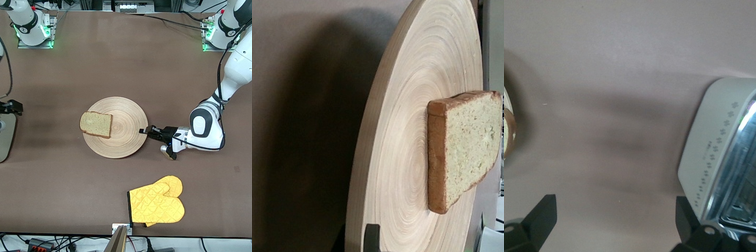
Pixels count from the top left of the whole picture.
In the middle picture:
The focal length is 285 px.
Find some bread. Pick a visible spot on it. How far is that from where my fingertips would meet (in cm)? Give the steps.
Where the fingertips would meet: pixel (359, 240), depth ≈ 16.4 cm
Bread: pixel (463, 148), depth ≈ 28.9 cm
Forward = object depth − fingertip depth = 28.9 − 16.4 = 12.5 cm
Right of the fingertips ≈ 9.8 cm
Down from the fingertips ≈ -4.7 cm
Straight-line distance = √(forward² + right² + down²) = √(12.5² + 9.8² + (-4.7)²) = 16.6 cm
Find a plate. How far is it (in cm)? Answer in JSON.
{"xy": [404, 138], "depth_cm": 23.2}
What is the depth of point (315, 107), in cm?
17.3
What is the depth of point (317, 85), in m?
0.173
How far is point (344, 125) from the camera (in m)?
0.201
